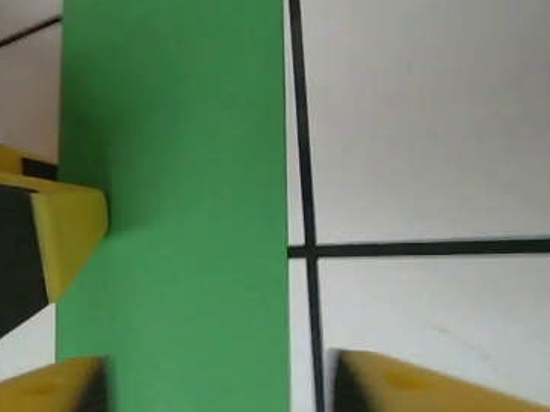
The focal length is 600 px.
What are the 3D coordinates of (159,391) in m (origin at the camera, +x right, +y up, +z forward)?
(-0.040, -0.063, 0.204)

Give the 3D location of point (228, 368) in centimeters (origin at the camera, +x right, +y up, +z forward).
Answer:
(-1.5, -5.0, 18.8)

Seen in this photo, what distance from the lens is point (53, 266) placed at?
17.4 centimetres

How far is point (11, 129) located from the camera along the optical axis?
0.26 meters

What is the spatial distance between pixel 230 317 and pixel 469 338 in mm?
71

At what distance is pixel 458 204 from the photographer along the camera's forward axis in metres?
0.15

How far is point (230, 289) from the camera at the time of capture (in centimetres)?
18.8

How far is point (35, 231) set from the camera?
0.17m

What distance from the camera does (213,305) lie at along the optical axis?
0.627 ft

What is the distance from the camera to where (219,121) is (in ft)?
0.62

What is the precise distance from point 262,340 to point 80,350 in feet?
0.28

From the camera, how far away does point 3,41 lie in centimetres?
26.3

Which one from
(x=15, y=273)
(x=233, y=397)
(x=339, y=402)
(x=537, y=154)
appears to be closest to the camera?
(x=339, y=402)

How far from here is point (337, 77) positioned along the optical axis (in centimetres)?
16.8

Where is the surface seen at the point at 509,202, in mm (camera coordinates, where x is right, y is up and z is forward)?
(54, 1, 144)

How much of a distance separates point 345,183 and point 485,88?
43mm

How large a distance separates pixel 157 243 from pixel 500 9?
127mm

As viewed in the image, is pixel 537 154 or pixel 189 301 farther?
pixel 189 301

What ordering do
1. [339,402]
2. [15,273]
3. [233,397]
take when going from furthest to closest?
[233,397] → [15,273] → [339,402]

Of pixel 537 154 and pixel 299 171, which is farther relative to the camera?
pixel 299 171

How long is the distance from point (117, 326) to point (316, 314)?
0.08 metres

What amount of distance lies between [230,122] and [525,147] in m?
0.09
